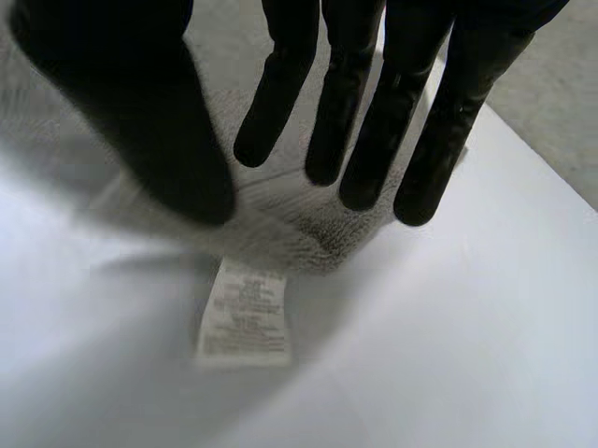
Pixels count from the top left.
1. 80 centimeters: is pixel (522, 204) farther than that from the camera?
no
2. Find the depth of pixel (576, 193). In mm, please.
approximately 531 millimeters
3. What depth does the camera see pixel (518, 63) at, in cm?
approximately 53.7 centimeters
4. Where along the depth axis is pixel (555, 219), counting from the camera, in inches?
approximately 17.9 inches
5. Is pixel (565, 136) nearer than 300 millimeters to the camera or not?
no
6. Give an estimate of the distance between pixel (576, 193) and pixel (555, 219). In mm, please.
approximately 120 millimeters
